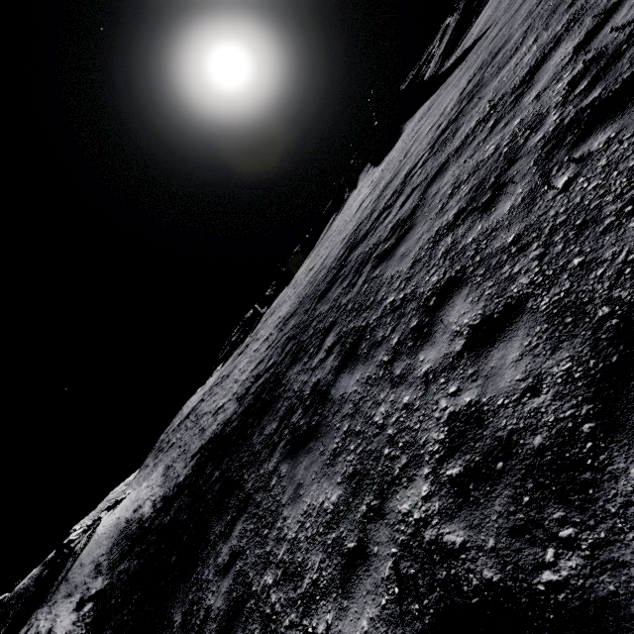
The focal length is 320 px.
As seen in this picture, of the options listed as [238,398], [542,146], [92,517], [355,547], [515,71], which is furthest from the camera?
[92,517]

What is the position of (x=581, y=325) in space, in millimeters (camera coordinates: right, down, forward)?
(1663, 53, 1989)

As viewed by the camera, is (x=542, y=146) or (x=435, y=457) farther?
(x=542, y=146)

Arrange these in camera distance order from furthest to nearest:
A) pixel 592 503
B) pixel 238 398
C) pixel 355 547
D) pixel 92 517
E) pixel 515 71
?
1. pixel 92 517
2. pixel 238 398
3. pixel 515 71
4. pixel 355 547
5. pixel 592 503

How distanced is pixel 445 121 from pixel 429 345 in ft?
26.1

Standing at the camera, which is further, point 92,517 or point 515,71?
point 92,517

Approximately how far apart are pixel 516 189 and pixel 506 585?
3532mm

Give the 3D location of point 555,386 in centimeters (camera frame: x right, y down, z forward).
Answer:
(146, 43, 195)

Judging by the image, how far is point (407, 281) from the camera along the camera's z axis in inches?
191

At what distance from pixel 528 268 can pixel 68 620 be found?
870 inches

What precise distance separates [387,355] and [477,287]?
1455 mm

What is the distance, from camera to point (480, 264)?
332 cm

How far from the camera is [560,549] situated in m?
1.51

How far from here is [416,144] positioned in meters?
10.9

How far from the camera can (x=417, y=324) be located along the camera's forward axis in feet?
12.8

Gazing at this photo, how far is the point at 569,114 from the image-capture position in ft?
10.9

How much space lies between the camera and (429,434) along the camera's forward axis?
2730 millimetres

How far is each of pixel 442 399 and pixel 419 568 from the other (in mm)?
1242

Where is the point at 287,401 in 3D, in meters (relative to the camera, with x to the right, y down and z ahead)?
(-0.70, 2.04, 7.63)

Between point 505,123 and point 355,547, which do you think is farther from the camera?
point 505,123

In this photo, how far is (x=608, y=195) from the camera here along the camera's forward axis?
2301 millimetres

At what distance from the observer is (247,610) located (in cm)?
418

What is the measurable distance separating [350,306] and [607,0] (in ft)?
18.4
